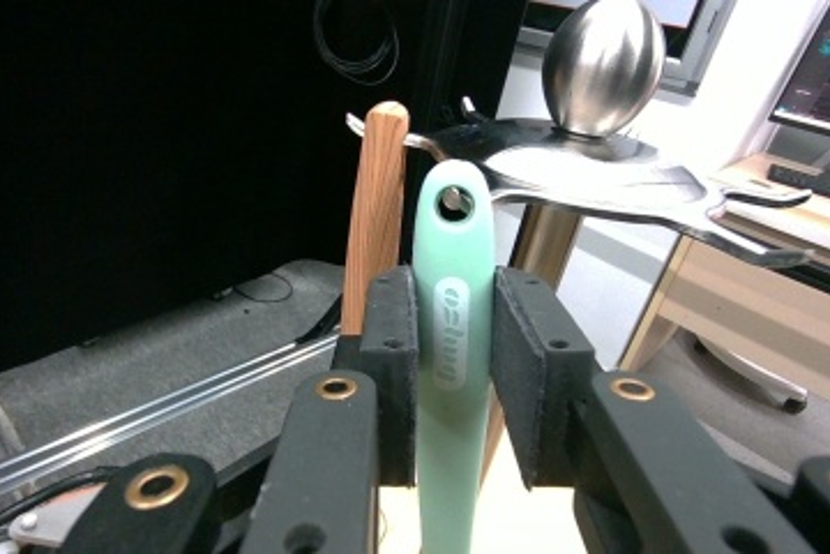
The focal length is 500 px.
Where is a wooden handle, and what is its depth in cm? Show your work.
Pixel: (379, 197)
Endpoints: (351, 216), (399, 221)
Apparent size = √((399 − 351)² + (221 − 216)²) = 48 px
Actual size ≈ 1.7 cm
Depth = focal length × actual size / apparent size = 500 × 1.7 / 48 = 17.7 cm
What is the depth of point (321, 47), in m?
1.347
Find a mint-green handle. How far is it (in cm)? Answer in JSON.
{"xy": [453, 243], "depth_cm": 10.0}
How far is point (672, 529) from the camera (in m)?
0.048
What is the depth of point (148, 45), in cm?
106.0
